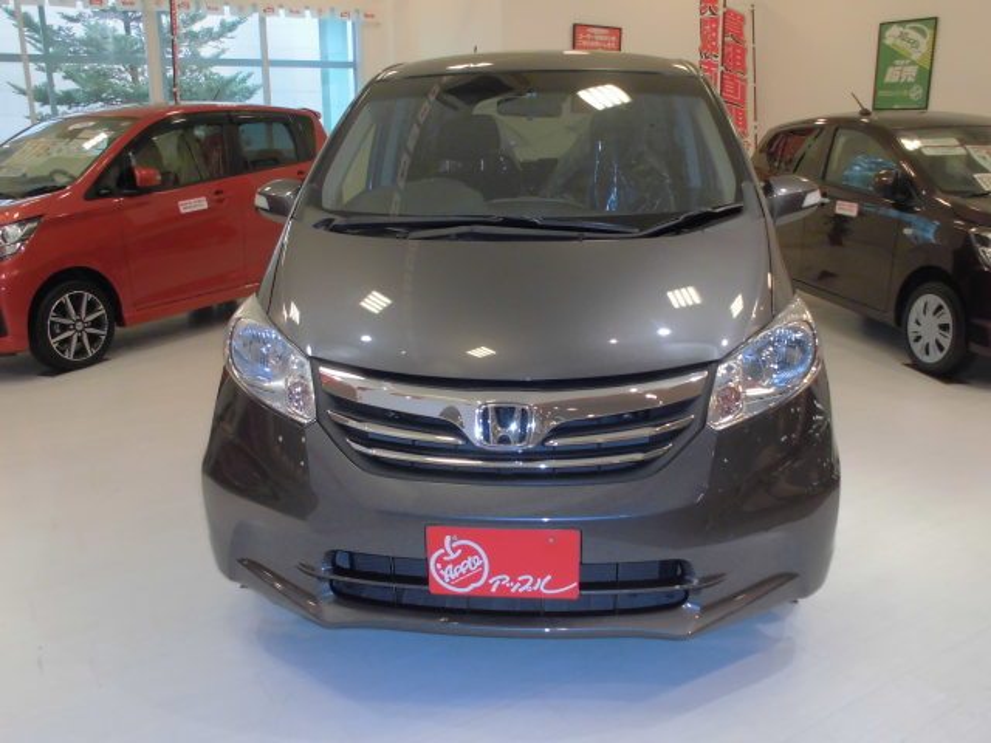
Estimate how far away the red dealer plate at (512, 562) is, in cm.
180.1
